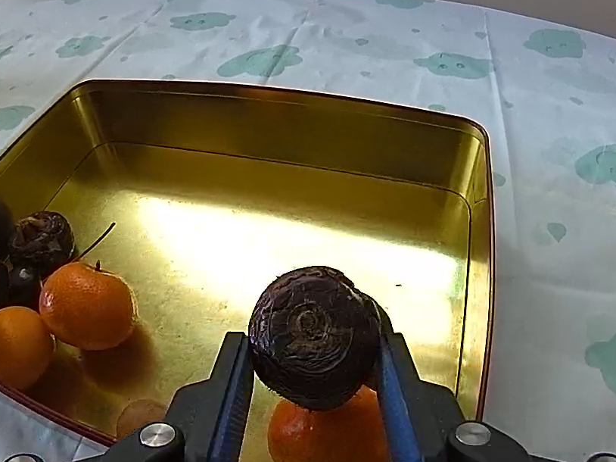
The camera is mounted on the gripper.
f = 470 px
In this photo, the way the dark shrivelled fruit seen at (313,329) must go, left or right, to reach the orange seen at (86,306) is left.
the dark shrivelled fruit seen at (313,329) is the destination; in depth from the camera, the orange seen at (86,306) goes closer
